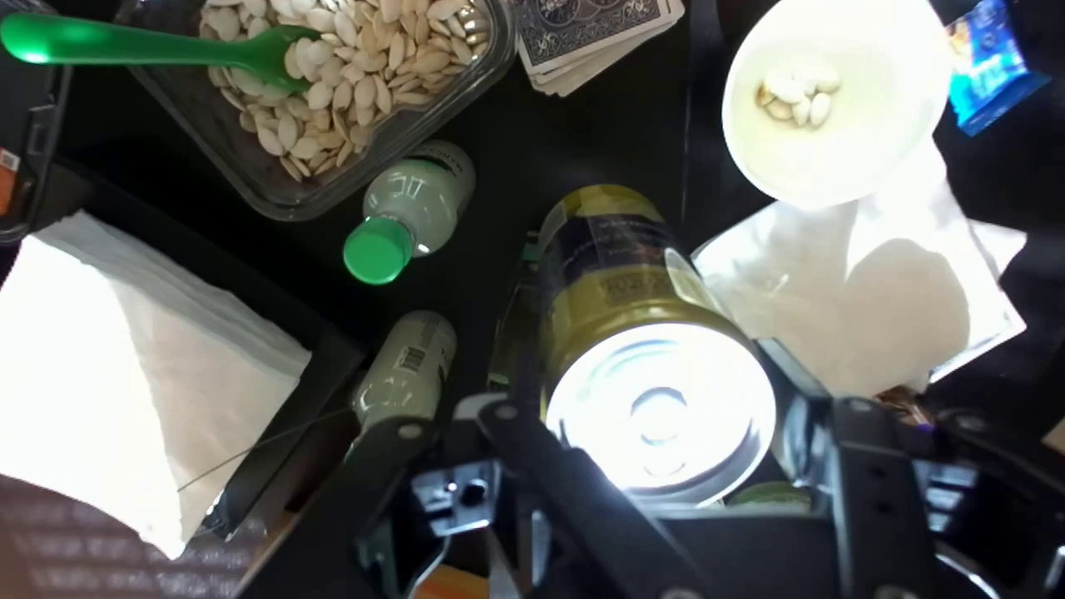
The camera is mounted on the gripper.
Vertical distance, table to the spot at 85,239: 5.9 centimetres
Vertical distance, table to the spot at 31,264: 8.0 centimetres
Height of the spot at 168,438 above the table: 8.3 centimetres
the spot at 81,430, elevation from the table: 8.4 centimetres
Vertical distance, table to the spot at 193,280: 4.0 centimetres
